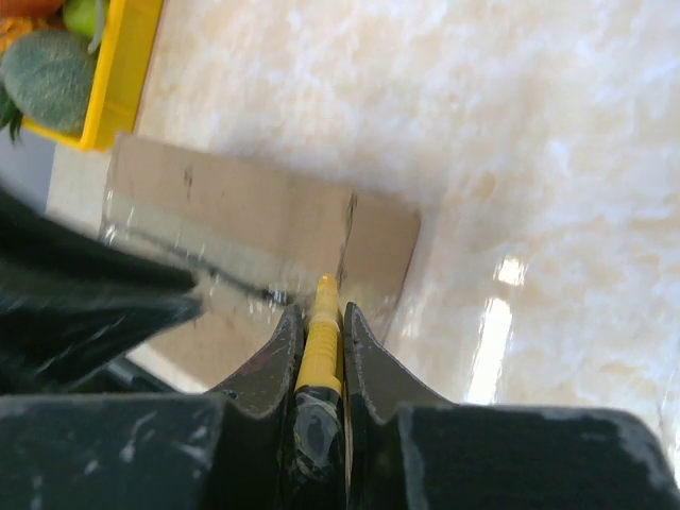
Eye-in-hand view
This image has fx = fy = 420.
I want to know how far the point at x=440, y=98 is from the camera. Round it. ~0.33 m.
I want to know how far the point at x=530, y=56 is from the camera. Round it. ~0.29 m.
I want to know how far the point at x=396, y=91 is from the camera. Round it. ~0.35 m.
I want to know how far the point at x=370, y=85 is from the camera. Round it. ~0.36 m.
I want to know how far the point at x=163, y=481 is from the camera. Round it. ~0.03 m.
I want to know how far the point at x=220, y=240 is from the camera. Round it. ~0.30 m.
